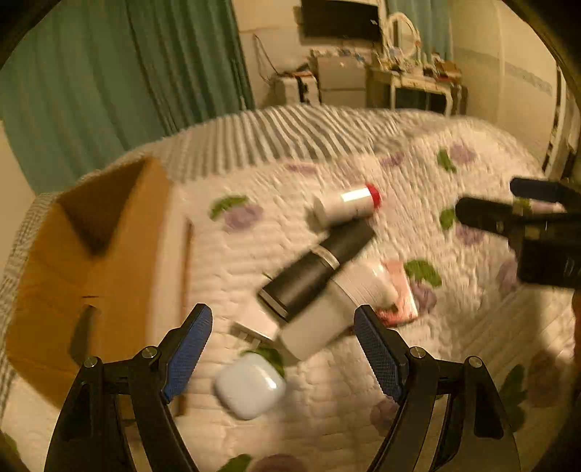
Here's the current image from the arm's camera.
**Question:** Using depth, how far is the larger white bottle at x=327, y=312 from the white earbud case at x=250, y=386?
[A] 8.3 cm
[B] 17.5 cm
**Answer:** A

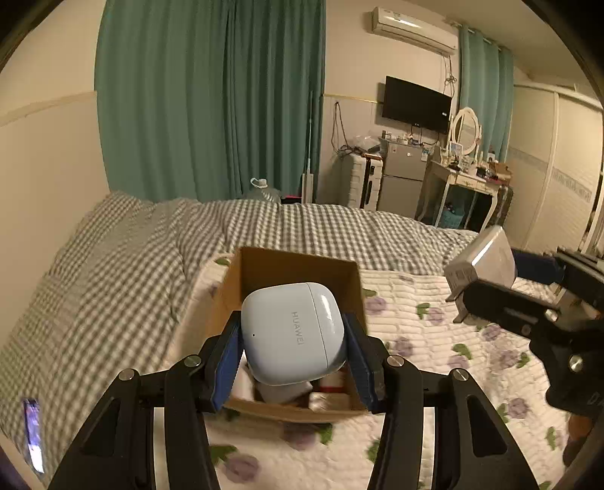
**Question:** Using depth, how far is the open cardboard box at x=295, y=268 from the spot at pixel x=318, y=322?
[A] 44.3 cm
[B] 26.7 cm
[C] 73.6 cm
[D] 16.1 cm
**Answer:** B

